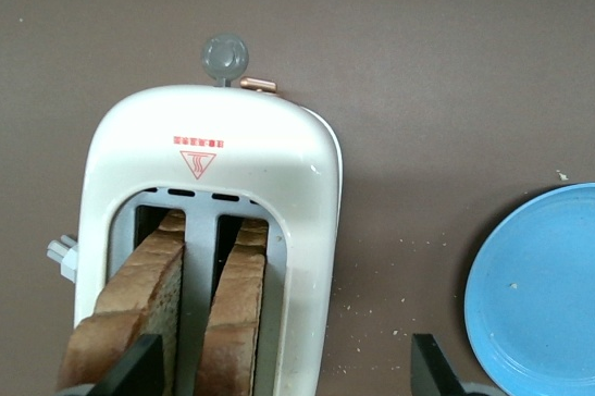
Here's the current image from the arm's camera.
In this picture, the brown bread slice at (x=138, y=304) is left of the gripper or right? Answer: left
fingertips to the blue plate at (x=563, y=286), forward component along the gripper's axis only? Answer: 18.7 cm
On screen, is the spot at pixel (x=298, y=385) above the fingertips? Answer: nope
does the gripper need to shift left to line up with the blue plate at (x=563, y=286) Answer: nope
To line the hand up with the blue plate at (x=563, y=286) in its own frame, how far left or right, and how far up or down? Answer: right by 22.1 cm and down by 4.2 cm
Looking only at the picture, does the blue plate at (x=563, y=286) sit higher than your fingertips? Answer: yep
